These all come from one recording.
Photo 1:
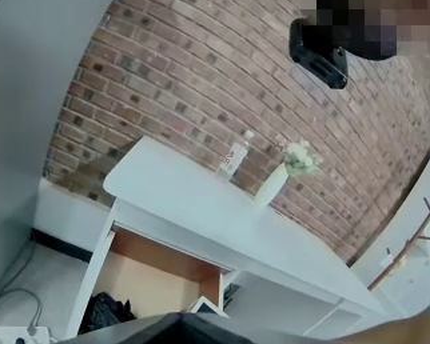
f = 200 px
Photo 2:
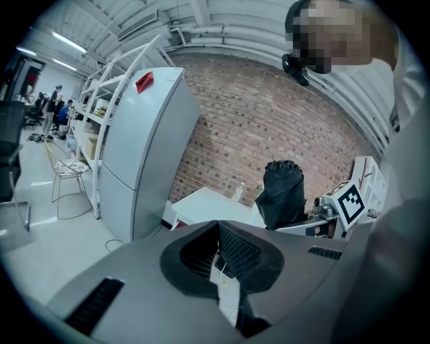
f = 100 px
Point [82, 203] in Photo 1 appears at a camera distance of 30.4 inches.
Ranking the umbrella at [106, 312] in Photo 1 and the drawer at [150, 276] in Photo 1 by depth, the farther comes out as the drawer.
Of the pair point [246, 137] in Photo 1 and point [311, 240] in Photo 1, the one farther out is point [311, 240] in Photo 1.
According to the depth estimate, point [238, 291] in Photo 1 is 39.0 inches from the camera.
